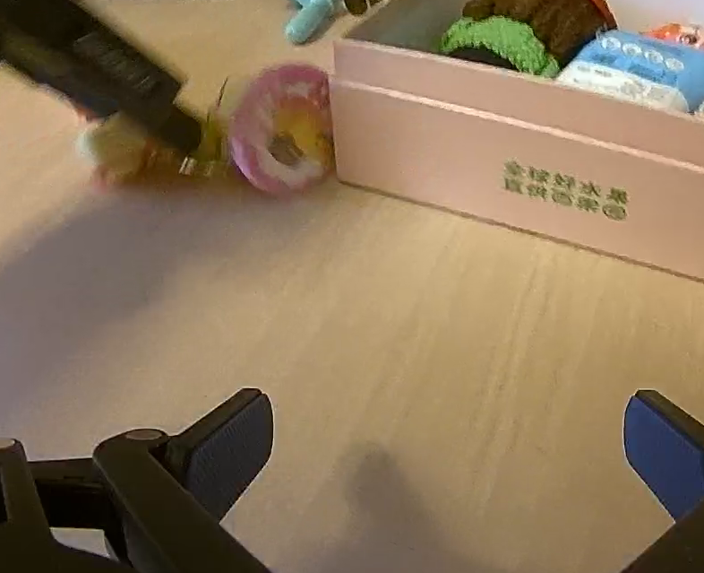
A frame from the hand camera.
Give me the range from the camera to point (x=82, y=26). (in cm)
17 centimeters
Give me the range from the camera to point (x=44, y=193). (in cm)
31 centimeters
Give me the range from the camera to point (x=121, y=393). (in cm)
23 centimeters
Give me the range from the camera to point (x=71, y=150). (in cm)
34 centimeters
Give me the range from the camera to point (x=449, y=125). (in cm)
25 centimeters
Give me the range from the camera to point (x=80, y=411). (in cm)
22 centimeters
